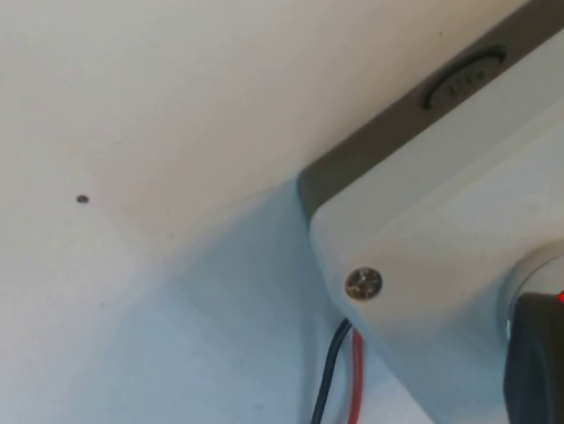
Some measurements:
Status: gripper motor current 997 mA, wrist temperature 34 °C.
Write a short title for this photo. Corner of a white and grey device
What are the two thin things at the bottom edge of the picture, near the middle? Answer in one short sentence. They are two wires, one black and one red.
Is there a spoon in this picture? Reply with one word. No
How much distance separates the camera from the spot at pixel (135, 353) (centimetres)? Roughly 20.1 centimetres from the viewpoint.
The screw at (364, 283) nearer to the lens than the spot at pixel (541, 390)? No
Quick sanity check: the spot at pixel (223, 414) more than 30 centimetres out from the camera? No
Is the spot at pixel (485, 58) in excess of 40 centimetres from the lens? No
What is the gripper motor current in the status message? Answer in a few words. 997 mA
